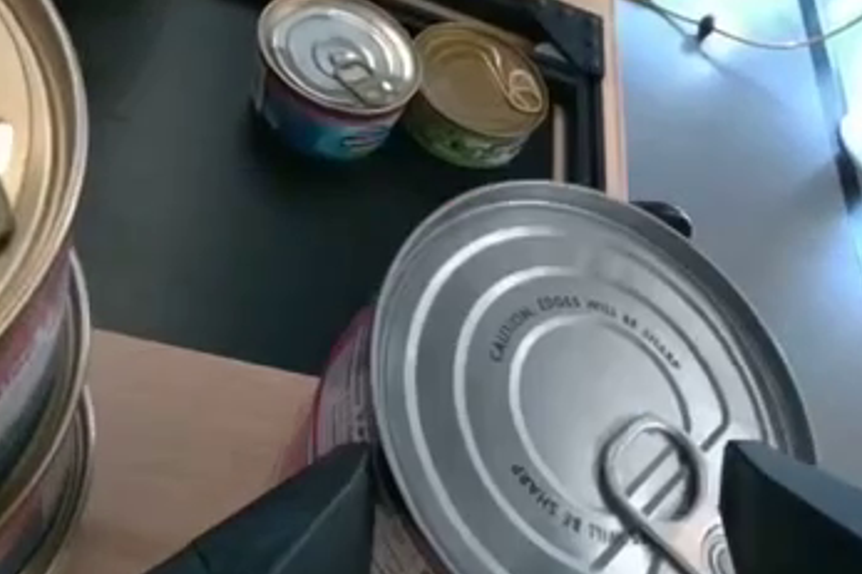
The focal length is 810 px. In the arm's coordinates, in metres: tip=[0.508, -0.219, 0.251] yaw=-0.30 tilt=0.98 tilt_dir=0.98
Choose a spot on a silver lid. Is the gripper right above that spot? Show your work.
Silver lid: at (577, 364)
Where the gripper would land: (519, 504)
Gap right in the image ≈ 0.010 m
Gap up in the image ≈ 0.025 m
Image right, in the arm's axes = (cos(yaw), sin(yaw)) = (cos(-0.30), sin(-0.30)) = (0.955, -0.296)
Image up, in the arm's axes = (-sin(yaw), cos(yaw)) = (0.296, 0.955)
Move = gap right × image right + gap up × image up = 0.010 × (0.955, -0.296) + 0.025 × (0.296, 0.955) = (0.017, 0.021) m
Target = tip + move = (0.508, -0.219) + (0.017, 0.021) = (0.525, -0.198) m
Distance to move = √(0.017² + 0.021²) = 0.027 m
Lined up (within 0.02 m)? 0.027 ≥ 0.02, so no
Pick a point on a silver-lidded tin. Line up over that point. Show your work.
Silver-lidded tin: at (339, 65)
Where the gripper would land: (519, 504)
Gap right in the image ≈ -0.010 m
Gap up in the image ≈ 0.299 m
Image right, in the arm's axes = (cos(yaw), sin(yaw)) = (cos(-0.30), sin(-0.30)) = (0.955, -0.296)
Image up, in the arm's axes = (-sin(yaw), cos(yaw)) = (0.296, 0.955)
Move = gap right × image right + gap up × image up = -0.010 × (0.955, -0.296) + 0.299 × (0.296, 0.955) = (0.079, 0.289) m
Target = tip + move = (0.508, -0.219) + (0.079, 0.289) = (0.587, 0.070) m
Distance to move = √(0.079² + 0.289²) = 0.300 m
Lined up already (within 0.02 m)? 0.300 ≥ 0.02, so no
